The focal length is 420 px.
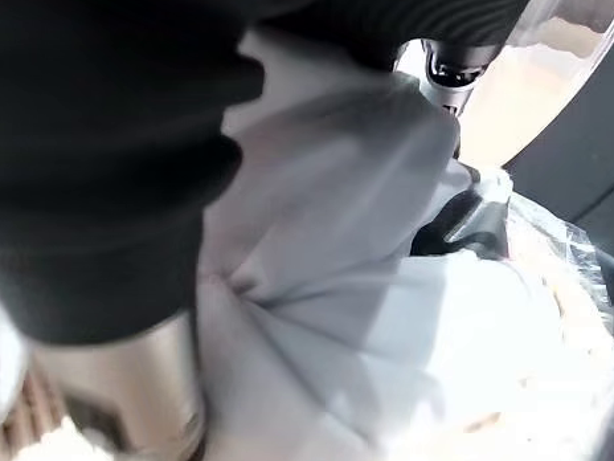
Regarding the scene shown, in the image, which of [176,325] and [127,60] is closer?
[127,60]

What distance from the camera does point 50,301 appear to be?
6.4cm

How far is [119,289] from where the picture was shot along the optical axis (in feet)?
0.216

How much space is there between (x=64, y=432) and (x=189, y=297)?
0.142 m

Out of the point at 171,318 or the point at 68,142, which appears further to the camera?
the point at 171,318

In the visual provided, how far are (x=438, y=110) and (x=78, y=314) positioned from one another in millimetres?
90

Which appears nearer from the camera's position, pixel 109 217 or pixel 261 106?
pixel 109 217

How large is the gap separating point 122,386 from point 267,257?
0.040 meters

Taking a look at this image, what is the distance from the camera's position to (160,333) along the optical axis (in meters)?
0.075

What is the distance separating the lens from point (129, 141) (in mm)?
54

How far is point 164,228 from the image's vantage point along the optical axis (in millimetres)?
63

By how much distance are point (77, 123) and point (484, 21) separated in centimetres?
7.3

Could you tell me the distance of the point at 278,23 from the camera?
0.087m

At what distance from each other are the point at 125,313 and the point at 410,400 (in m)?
0.070

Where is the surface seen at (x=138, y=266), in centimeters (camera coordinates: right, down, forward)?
(-2.6, 0.6, 6.5)

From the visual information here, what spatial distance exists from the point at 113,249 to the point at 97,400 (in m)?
0.037

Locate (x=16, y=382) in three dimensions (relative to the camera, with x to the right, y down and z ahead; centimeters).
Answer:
(-13.1, 6.8, 18.2)

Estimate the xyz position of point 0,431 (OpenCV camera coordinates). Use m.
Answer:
(-0.131, 0.086, 0.170)

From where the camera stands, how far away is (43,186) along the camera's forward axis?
0.053m

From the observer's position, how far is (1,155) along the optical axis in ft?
0.164

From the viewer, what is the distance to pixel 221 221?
97 millimetres
